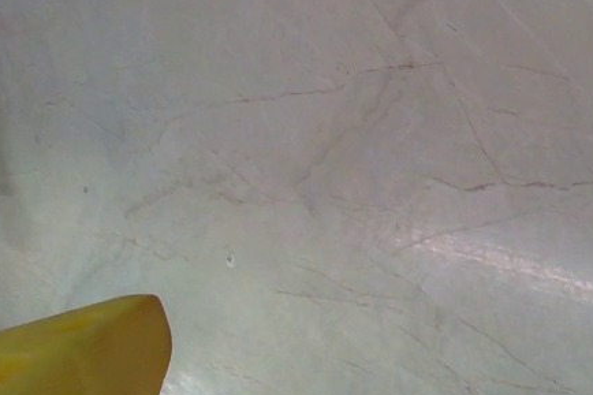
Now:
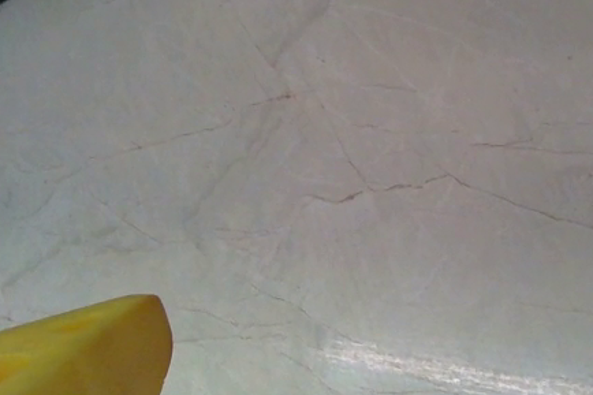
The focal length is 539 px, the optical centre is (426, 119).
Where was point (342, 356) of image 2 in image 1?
[462, 340]
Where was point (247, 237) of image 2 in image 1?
[363, 209]
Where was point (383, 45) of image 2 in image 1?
[531, 19]
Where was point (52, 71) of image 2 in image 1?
[151, 8]
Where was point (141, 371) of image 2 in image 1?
on the gripper
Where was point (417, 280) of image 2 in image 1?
[552, 285]
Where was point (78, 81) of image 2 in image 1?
[178, 21]
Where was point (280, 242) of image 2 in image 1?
[399, 220]
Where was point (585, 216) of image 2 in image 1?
out of view
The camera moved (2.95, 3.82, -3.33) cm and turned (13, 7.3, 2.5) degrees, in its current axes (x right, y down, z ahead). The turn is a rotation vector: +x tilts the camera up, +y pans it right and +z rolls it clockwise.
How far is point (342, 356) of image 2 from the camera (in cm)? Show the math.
In image 1: (462, 340)
Lens distortion: small
Corrected for the turn = (462, 340) rotated by (-13, -7.3, -2.5) degrees = (407, 500)
Parallax in y = 500 − 356 = 144 px
Pixels from centre = 500 − 119 = 381 px
Depth = (focal length × move down − pixels from centre × move ahead) / parallax = (539 × 3.82 − 381 × (-3.33)) / 144 = (2058.98 − (-1268.73)) / 144 = 3327.71 / 144 = 23.1 cm
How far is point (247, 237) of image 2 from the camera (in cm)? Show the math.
In image 1: (363, 209)
Lens distortion: small
Corrected for the turn = (363, 209) rotated by (-13, -7.3, -2.5) degrees = (292, 351)
Parallax in y = 351 − 237 = 114 px
Pixels from centre = 351 − 119 = 232 px
Depth = (focal length × move down − pixels from centre × move ahead) / parallax = (539 × 3.82 − 232 × (-3.33)) / 114 = (2058.98 − (-772.56)) / 114 = 2831.54 / 114 = 24.8 cm
